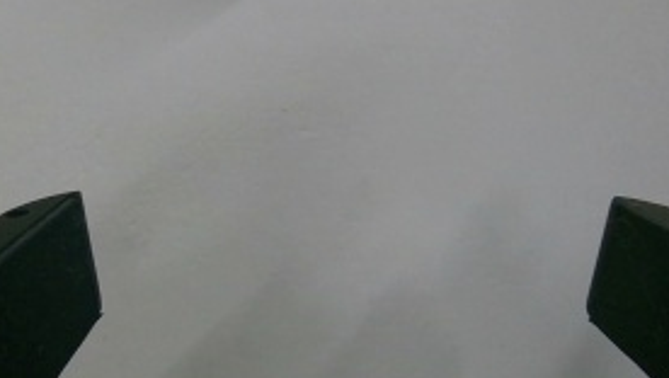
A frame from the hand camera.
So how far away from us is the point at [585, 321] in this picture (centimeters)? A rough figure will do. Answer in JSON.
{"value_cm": 13}
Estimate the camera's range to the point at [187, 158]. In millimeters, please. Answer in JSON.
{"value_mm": 154}
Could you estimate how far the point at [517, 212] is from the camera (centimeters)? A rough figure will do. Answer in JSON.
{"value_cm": 14}
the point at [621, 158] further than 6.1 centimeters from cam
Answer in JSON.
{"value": true}
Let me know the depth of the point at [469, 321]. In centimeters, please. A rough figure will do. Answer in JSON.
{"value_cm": 13}
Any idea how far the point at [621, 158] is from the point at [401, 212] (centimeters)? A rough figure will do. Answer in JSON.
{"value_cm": 6}
